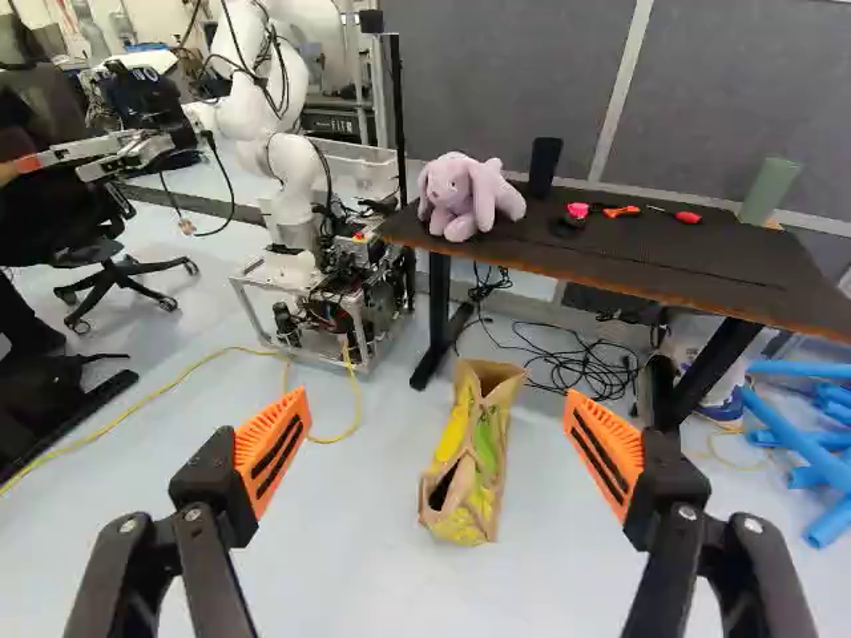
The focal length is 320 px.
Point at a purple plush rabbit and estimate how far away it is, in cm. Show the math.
Pixel: (466, 196)
Endpoints: (418, 211), (504, 178)
Span in the image = √((504 − 418)² + (211 − 178)²) = 92 px
Actual span ≈ 23.3 cm
Distance = focal length × actual span / span in the image = 320 × 23.3 / 92 = 81.0 cm
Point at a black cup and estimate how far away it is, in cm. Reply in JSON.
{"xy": [544, 165], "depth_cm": 98.5}
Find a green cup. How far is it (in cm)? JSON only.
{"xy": [770, 190], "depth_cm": 84.9}
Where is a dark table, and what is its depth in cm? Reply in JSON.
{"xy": [665, 259], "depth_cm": 73.9}
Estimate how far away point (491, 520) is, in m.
0.842
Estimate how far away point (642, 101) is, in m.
0.935
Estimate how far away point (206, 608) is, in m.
0.079
